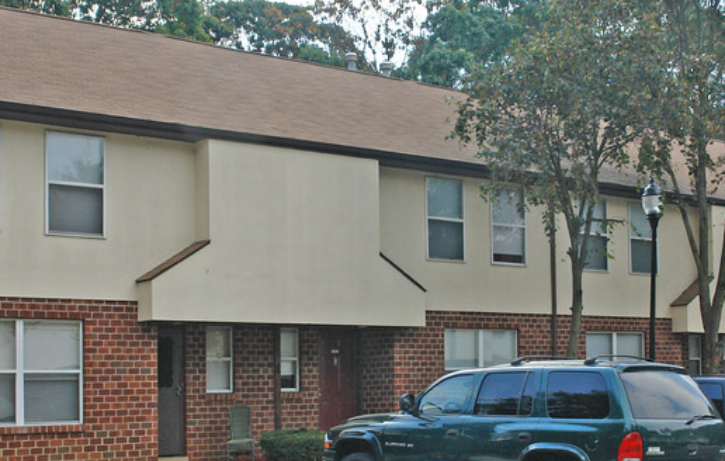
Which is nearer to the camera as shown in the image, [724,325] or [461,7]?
[724,325]

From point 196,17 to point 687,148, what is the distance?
109 ft

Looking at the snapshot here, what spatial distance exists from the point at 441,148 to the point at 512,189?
2.14m

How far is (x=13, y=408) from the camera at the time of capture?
18800mm

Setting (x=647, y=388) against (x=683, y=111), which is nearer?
(x=647, y=388)

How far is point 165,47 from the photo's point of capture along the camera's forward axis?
24682 millimetres

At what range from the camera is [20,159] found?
1933 cm

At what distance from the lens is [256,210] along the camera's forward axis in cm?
2107

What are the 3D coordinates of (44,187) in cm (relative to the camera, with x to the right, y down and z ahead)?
(-486, -64, 1951)

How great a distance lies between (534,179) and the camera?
71.7 ft

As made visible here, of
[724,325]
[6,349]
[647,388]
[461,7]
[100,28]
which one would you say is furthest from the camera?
[461,7]

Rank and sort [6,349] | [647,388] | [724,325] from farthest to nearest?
[724,325], [6,349], [647,388]

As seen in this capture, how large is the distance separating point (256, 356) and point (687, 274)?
11.7 metres

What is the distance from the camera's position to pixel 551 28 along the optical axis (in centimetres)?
2323

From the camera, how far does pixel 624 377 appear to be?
12.3 m

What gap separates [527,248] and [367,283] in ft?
15.3

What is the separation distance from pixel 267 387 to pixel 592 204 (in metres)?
6.67

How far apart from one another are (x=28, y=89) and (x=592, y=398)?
438 inches

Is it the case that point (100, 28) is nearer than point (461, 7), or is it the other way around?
point (100, 28)

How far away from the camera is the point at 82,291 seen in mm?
19589

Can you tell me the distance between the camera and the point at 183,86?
22.6 metres

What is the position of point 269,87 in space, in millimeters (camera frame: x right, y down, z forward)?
(-1785, -2747, 24422)

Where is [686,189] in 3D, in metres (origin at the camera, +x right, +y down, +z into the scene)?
(7.77, -1.01, 29.21)
